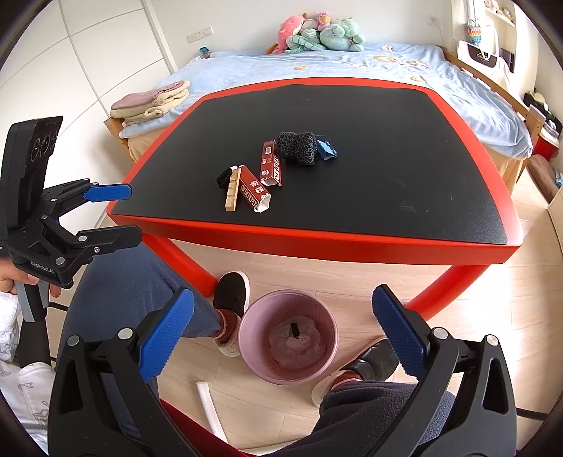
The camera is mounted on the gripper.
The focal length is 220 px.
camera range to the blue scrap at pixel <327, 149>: 0.28 m.
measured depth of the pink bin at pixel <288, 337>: 0.56 m.
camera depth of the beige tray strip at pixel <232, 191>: 0.26 m.
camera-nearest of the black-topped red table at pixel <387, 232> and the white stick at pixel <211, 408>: The black-topped red table.
